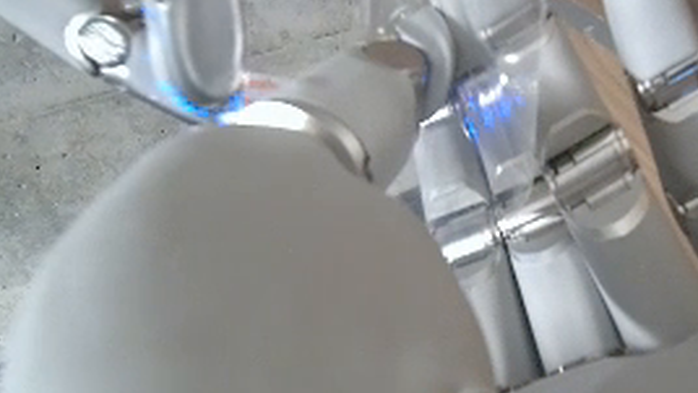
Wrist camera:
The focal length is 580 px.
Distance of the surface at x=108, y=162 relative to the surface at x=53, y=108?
~7.4 cm
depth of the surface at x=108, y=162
~78.5 cm
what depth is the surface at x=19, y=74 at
~73.0 cm
